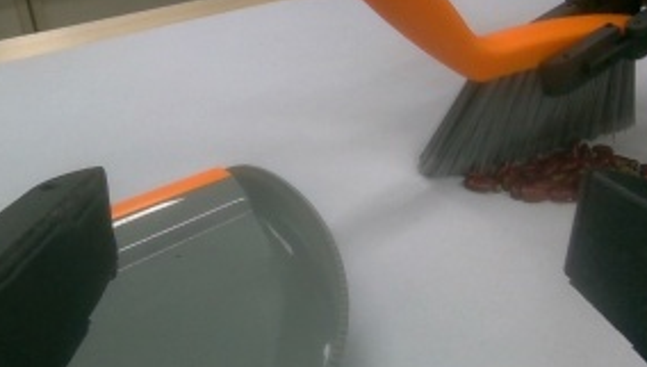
Tell me the distance from the viewpoint to the point at (420, 311).
0.206 m

Between the point at (529, 343) and the point at (563, 49), what's the distance?
0.143 m

How far from the camera would you say the point at (108, 144) is?
0.274 m

how far is the point at (254, 249) from the point at (251, 67) in real life
0.192 m

Compare the depth of the point at (251, 67) and the point at (529, 343). Which is farther?
the point at (251, 67)

Of the two, the point at (563, 49) and the point at (254, 249), which one is farther back?
the point at (563, 49)

